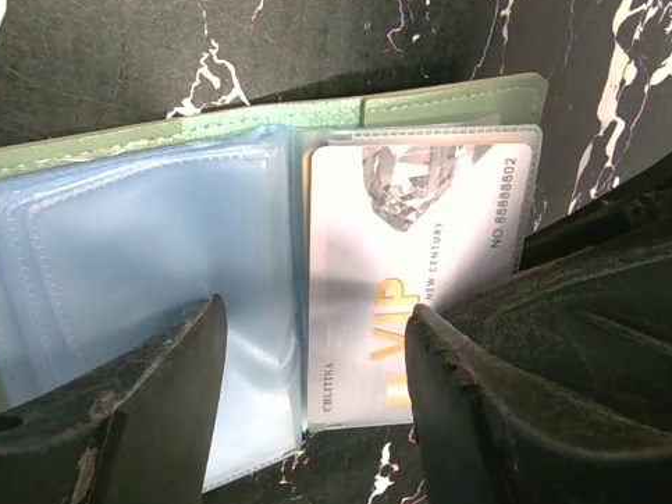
vector from the fingertips to the pale credit card, camera axes (x forward, y left, z up), in cm? Answer: -0.4, -2.6, 2.8
